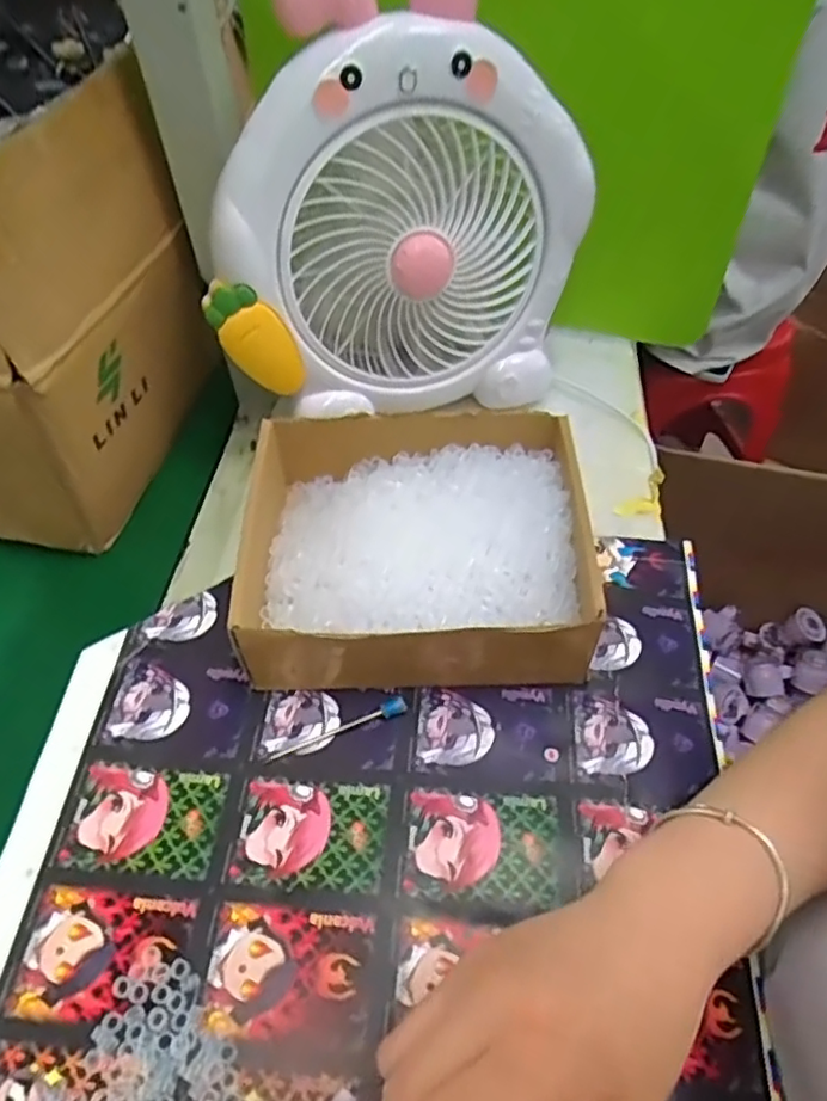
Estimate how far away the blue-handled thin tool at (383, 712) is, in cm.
42.6
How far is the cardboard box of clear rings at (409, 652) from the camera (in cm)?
47.0
